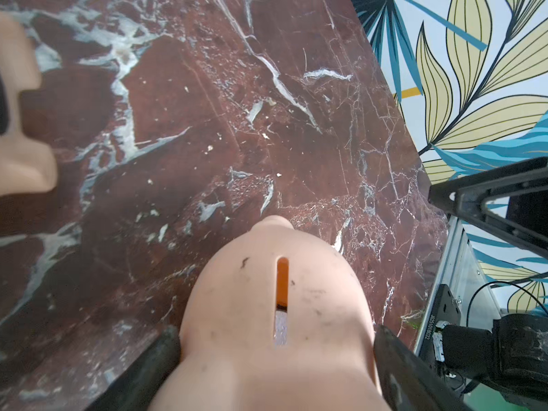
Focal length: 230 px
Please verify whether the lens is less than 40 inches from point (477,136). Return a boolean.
true

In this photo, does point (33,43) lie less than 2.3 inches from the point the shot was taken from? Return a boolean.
false

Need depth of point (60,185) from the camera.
about 5.5 inches

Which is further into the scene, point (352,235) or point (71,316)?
point (352,235)

